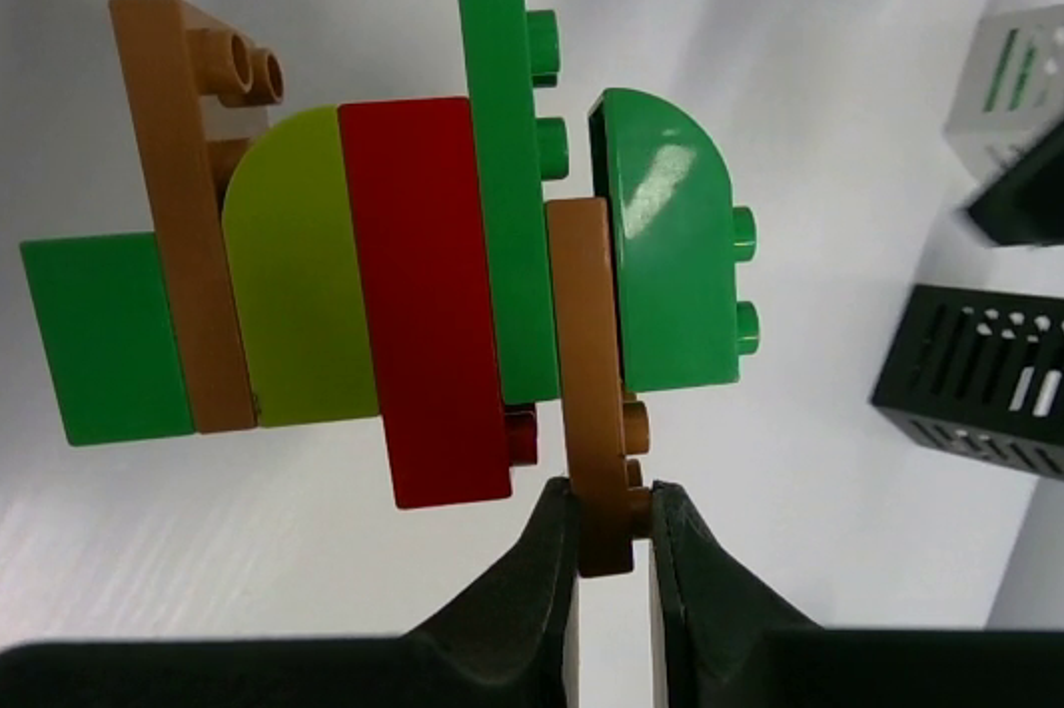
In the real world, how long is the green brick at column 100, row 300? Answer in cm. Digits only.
3

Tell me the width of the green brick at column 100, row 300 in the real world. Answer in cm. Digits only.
2

